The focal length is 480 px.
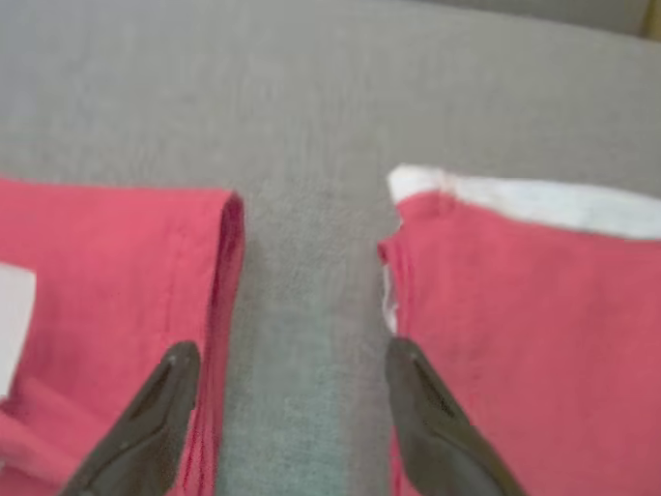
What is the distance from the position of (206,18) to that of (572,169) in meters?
0.186

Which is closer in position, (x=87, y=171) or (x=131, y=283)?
(x=131, y=283)

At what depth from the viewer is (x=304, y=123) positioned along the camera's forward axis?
21.3 cm

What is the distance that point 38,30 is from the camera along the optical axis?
0.231 m

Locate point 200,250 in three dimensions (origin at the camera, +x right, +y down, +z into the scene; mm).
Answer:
(-39, 1, 140)

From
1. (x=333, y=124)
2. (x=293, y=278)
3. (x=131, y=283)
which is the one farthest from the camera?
(x=333, y=124)

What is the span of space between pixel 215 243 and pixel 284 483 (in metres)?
0.077

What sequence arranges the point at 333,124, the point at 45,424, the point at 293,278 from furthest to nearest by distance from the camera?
the point at 333,124
the point at 293,278
the point at 45,424

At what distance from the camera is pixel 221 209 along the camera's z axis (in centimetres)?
15.0

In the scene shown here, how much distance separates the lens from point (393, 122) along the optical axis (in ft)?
0.719

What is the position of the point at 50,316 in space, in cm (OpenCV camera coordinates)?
(-8.1, 1.9, 12.9)

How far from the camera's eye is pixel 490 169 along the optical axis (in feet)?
0.692

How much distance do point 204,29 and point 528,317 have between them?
0.204 metres

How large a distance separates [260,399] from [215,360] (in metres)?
0.021

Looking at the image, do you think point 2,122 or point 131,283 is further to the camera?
point 2,122

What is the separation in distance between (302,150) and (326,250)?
0.161 ft

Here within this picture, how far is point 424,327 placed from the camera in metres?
0.123

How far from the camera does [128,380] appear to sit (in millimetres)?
125

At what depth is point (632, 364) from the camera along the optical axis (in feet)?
0.431

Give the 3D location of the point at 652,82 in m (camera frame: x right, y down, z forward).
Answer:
(0.163, -0.083, 0.267)

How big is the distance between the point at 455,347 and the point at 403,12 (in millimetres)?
209

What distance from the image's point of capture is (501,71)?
0.250 m
